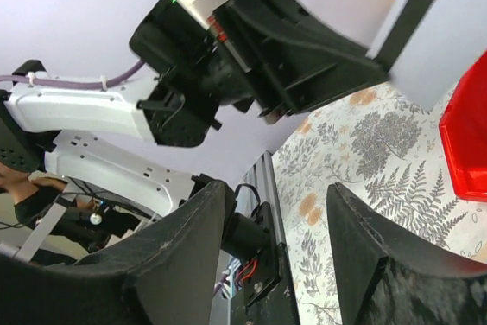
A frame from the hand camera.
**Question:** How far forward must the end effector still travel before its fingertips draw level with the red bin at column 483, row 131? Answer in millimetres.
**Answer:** Approximately 132 millimetres.

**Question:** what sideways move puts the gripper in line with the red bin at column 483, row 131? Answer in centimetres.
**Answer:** For the red bin at column 483, row 131: 17.8 centimetres right.

